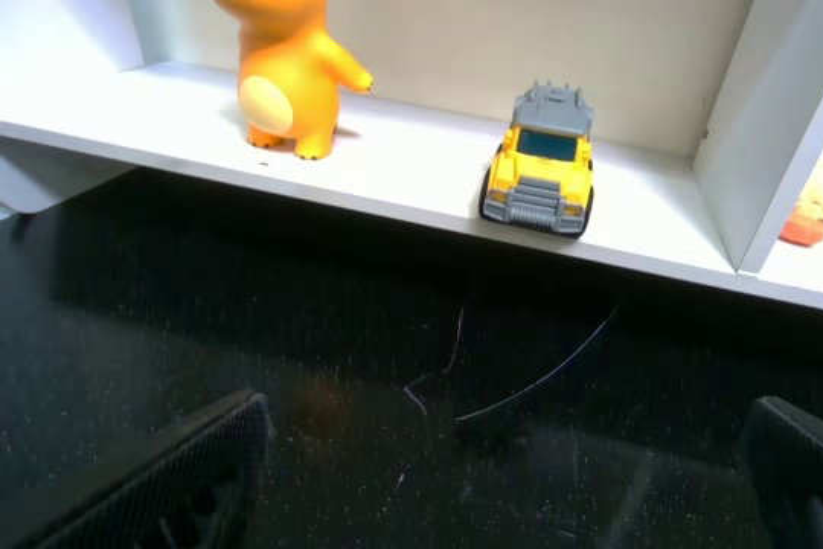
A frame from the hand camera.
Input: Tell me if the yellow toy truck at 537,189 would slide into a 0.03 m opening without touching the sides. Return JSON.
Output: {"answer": false}
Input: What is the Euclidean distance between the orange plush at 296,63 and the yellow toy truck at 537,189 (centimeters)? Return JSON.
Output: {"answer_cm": 17.3}
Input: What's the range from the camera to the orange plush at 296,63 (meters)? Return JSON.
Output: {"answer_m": 0.305}
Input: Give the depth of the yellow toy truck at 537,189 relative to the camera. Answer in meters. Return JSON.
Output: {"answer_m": 0.262}
